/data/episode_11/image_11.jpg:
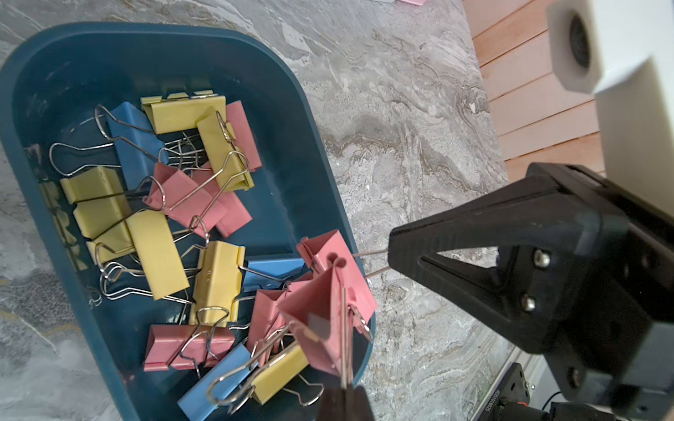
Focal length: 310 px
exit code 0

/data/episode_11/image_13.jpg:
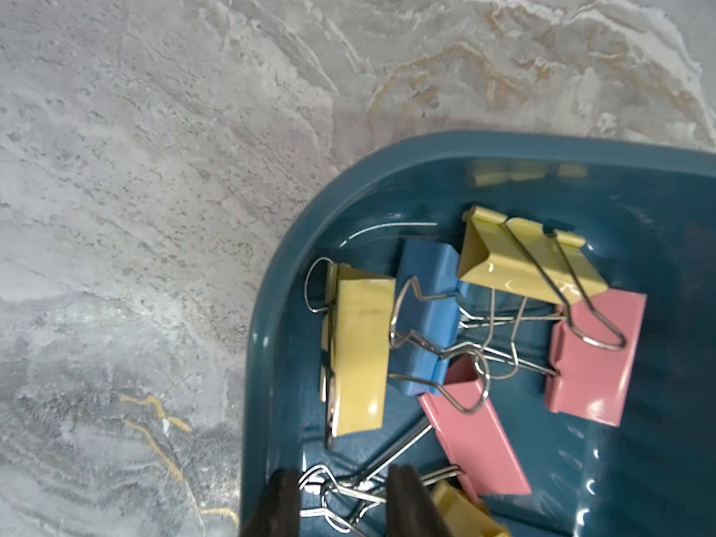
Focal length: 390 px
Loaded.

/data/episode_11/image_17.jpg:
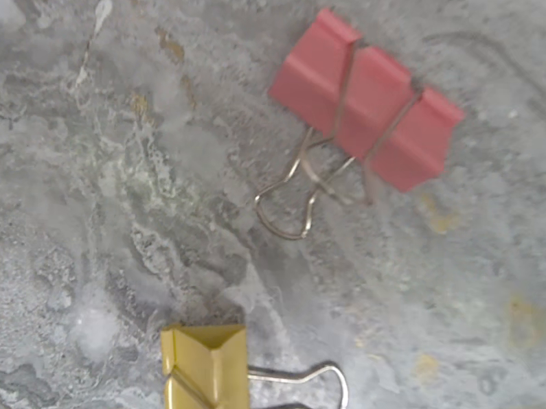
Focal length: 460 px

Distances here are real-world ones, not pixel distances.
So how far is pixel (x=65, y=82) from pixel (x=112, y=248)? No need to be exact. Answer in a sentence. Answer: The real-world distance between pixel (x=65, y=82) and pixel (x=112, y=248) is approximately 0.05 meters.
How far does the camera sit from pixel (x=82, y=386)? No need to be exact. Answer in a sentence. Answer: From the viewpoint of this photo, pixel (x=82, y=386) is 0.15 meters away.
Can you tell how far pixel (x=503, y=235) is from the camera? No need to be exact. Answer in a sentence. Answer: In this image, the depth of pixel (x=503, y=235) is roughly 0.15 meters.
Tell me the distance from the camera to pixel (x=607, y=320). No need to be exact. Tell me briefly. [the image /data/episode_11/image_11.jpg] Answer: The z-distance from the camera to pixel (x=607, y=320) is 0.10 meters.
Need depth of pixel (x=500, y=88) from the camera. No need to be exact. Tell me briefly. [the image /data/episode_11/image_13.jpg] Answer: In camera coordinates, pixel (x=500, y=88) has a depth of 0.15 meters.
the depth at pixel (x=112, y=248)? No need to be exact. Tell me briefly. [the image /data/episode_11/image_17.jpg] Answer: The camera is separated from pixel (x=112, y=248) by 0.15 meters.
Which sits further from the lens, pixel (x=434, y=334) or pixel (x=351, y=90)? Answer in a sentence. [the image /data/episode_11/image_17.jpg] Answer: In terms of distance to the camera, between pixel (x=351, y=90) and pixel (x=434, y=334) the larger belongs to pixel (x=434, y=334).
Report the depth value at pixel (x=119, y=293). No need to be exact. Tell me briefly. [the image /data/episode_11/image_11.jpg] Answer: The depth at pixel (x=119, y=293) is 0.19 meters.
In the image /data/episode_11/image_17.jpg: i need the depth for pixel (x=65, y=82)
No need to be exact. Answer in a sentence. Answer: Seen from the camera, pixel (x=65, y=82) lies at a depth of 0.14 meters.
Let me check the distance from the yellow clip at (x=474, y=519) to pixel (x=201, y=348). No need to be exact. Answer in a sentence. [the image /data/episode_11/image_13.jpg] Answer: The distance separating the yellow clip at (x=474, y=519) and pixel (x=201, y=348) is roughly 0.12 meters.
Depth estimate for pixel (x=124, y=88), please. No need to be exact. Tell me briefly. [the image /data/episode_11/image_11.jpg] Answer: In camera coordinates, pixel (x=124, y=88) has a depth of 0.20 meters.
